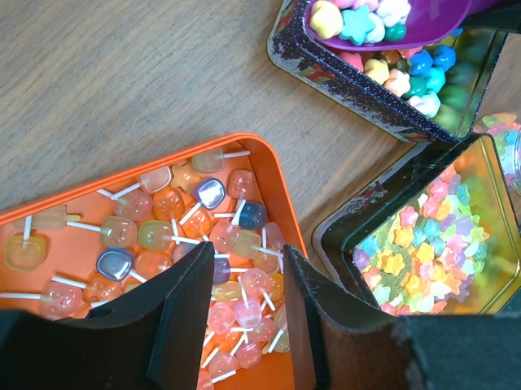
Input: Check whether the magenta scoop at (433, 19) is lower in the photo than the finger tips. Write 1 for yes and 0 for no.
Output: 0.
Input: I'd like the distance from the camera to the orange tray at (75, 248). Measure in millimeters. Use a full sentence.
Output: The camera sees the orange tray at a depth of 202 mm.
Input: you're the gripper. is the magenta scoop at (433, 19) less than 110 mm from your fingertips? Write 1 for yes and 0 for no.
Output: 0
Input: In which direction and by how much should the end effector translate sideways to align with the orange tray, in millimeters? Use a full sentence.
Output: The off-center distance of the orange tray from the gripper centerline is 114 mm to the left.
